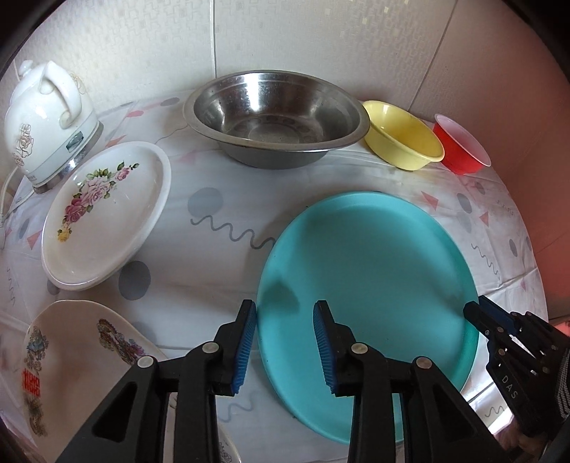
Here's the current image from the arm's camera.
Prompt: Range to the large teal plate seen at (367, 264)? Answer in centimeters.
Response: 16.1 cm.

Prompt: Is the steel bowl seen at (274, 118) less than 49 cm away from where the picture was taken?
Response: Yep.

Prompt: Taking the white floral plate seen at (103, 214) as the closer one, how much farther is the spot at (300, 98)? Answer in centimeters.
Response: 6.4 cm.

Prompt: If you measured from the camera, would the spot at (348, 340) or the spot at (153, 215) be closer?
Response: The spot at (348, 340).

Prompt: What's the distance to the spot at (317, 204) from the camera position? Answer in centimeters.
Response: 16.6 cm.

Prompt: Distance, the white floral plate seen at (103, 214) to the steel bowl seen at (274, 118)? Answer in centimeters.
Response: 21.8 cm.

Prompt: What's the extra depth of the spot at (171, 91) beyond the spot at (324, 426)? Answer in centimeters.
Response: 15.6 cm.

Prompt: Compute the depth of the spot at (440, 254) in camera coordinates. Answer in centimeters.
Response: 17.2 cm.

